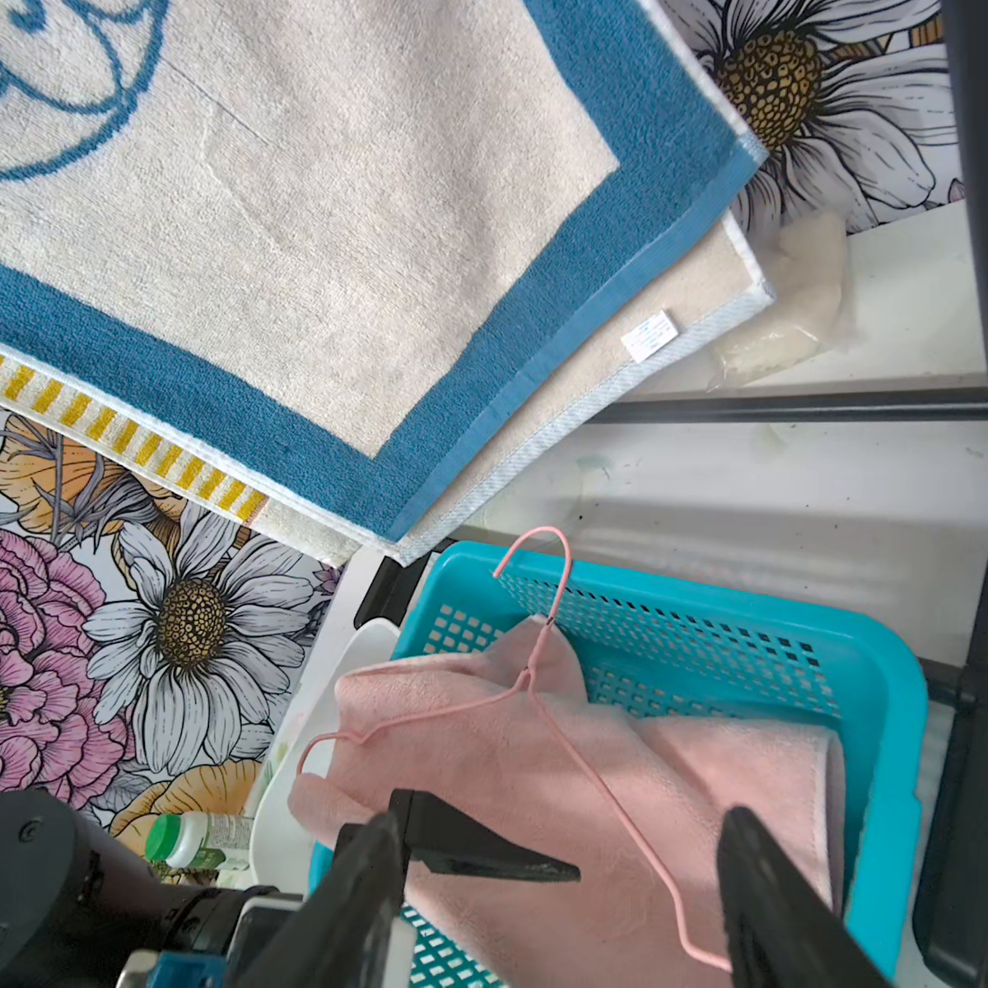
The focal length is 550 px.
Operator: Self-check: in my camera frame, up or down to aim at the pink towel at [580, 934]?
Robot: Down
Operator: Teleop check — nudging the hand 40 cm forward, would it still be short of the basket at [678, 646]? Yes or no?
Robot: No
Operator: What lateral offset do the fingertips have to make up to be aligned with the pink towel?
Robot: Right by 1.1 cm
Operator: Measured only along the gripper's pointing direction, how far away from the fingertips is the pink towel?
Robot: 10.8 cm
